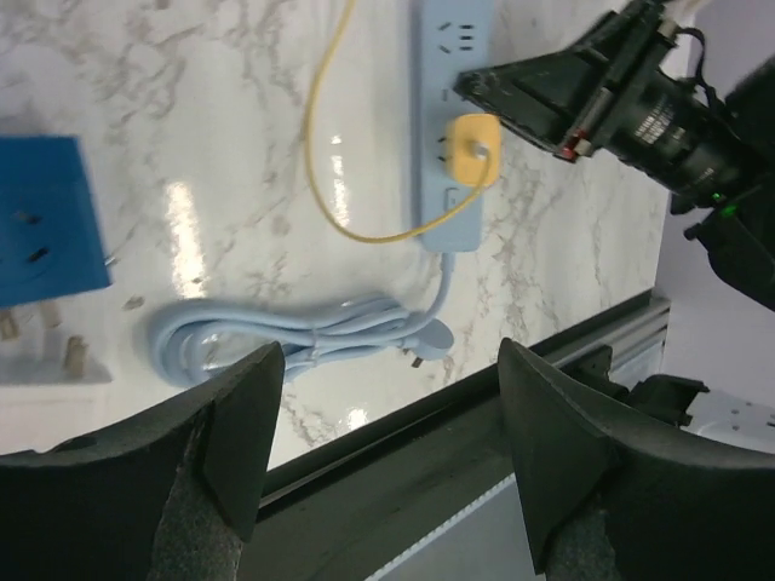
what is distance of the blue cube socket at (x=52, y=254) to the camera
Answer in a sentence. The distance between the lens and the blue cube socket at (x=52, y=254) is 17.3cm.
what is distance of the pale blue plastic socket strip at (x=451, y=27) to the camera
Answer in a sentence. The distance between the lens and the pale blue plastic socket strip at (x=451, y=27) is 30.5cm.
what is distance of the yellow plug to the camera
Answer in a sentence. The distance between the lens and the yellow plug is 28.6cm.
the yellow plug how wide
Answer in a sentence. Measured across, the yellow plug comes to 3.2cm.
